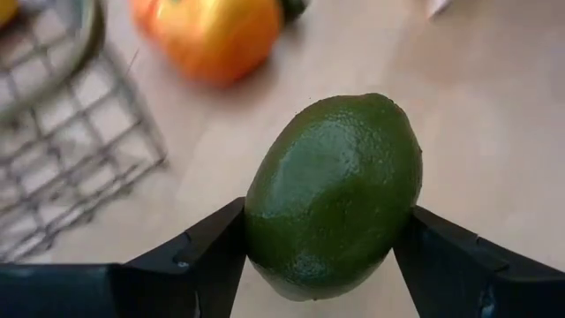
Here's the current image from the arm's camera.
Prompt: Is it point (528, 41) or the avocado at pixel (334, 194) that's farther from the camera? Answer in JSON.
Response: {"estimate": "point (528, 41)"}

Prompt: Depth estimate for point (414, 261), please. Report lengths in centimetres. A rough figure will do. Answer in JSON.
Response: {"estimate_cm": 8}

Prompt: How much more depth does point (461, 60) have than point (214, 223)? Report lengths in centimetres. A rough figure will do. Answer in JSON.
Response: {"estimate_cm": 13}

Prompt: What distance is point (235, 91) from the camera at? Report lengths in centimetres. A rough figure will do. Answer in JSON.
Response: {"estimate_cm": 19}

